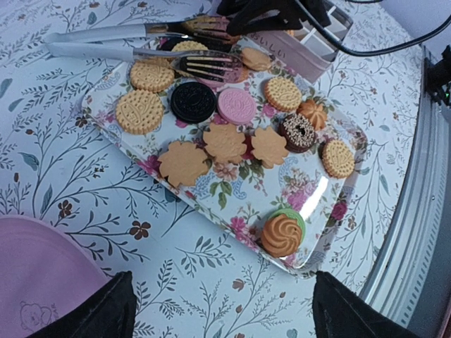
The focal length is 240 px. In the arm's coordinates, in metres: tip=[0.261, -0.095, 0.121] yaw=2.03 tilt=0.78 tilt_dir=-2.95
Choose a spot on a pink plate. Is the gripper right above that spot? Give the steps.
Pink plate: at (35, 274)
Spot straight below the gripper: (191, 261)
Offset right in the image ~ -0.148 m
Offset up in the image ~ -0.027 m
Image right, in the arm's axes = (cos(yaw), sin(yaw)) = (cos(2.03), sin(2.03)) = (-0.443, 0.896)
Image up, in the arm's axes = (-sin(yaw), cos(yaw)) = (-0.896, -0.443)
Move = offset right * image right + offset up * image up = -0.148 * (-0.443, 0.896) + (-0.027) * (-0.896, -0.443) = (0.090, -0.121) m
New position = tip + move = (0.261, -0.095) + (0.090, -0.121) = (0.351, -0.216) m
Length of the move = sqrt(0.090**2 + (-0.121)**2) = 0.151 m
Lined up (within 0.02 m)? 0.151 >= 0.02, so no
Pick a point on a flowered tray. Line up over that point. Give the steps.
Flowered tray: at (212, 191)
Spot straight below the gripper: (191, 261)
Offset right in the image ~ 0.018 m
Offset up in the image ~ 0.066 m
Image right, in the arm's axes = (cos(yaw), sin(yaw)) = (cos(2.03), sin(2.03)) = (-0.443, 0.896)
Image up, in the arm's axes = (-sin(yaw), cos(yaw)) = (-0.896, -0.443)
Move = offset right * image right + offset up * image up = 0.018 * (-0.443, 0.896) + 0.066 * (-0.896, -0.443) = (-0.067, -0.013) m
New position = tip + move = (0.261, -0.095) + (-0.067, -0.013) = (0.194, -0.108) m
Length of the move = sqrt((-0.067)**2 + (-0.013)**2) = 0.068 m
Lined up to begin with (within 0.02 m)? 0.068 >= 0.02, so no
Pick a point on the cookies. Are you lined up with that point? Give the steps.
Cookies: at (225, 141)
Spot straight below the gripper: (191, 261)
Offset right in the image ~ 0.027 m
Offset up in the image ~ 0.111 m
Image right, in the arm's axes = (cos(yaw), sin(yaw)) = (cos(2.03), sin(2.03)) = (-0.443, 0.896)
Image up, in the arm's axes = (-sin(yaw), cos(yaw)) = (-0.896, -0.443)
Move = offset right * image right + offset up * image up = 0.027 * (-0.443, 0.896) + 0.111 * (-0.896, -0.443) = (-0.111, -0.025) m
New position = tip + move = (0.261, -0.095) + (-0.111, -0.025) = (0.150, -0.120) m
Length of the move = sqrt((-0.111)**2 + (-0.025)**2) = 0.114 m
Lined up (within 0.02 m)? 0.114 >= 0.02, so no
